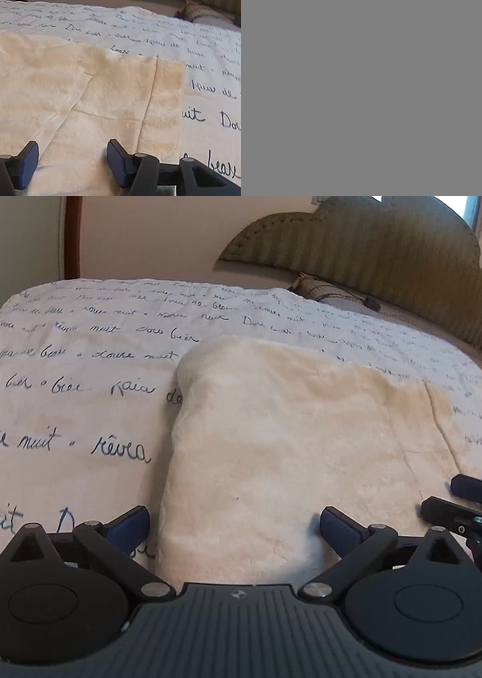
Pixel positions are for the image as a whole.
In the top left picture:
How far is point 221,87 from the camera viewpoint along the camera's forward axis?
30.4 cm

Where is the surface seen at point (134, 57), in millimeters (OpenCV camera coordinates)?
(16, -43, 232)

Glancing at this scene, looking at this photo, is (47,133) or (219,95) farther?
(219,95)

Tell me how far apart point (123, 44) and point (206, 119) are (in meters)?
0.210

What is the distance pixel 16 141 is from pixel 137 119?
9.4cm

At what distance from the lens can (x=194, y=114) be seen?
0.245m

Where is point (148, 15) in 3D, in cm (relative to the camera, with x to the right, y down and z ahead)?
(8.5, -22.9, 58.6)

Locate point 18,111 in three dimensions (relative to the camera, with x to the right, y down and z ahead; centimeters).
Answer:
(-8.7, 1.2, 17.4)

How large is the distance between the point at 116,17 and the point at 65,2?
3.439 feet

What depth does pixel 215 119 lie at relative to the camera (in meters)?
0.240

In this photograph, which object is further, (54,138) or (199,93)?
(199,93)

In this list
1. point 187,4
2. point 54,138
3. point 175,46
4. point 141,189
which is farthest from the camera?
point 187,4

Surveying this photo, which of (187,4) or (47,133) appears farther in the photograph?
(187,4)

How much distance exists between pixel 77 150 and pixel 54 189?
34 millimetres

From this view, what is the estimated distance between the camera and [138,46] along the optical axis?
1.261 ft

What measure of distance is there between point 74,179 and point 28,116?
2.90 inches

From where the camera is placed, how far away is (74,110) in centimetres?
18.1

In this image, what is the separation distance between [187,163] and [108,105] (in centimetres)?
10.5

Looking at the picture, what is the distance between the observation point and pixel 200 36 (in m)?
0.489

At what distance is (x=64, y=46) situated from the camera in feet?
0.804

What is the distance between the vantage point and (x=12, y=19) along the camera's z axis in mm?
461

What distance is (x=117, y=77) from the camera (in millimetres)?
216

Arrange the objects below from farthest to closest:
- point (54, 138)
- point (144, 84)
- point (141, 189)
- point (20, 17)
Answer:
point (20, 17) > point (144, 84) > point (54, 138) > point (141, 189)
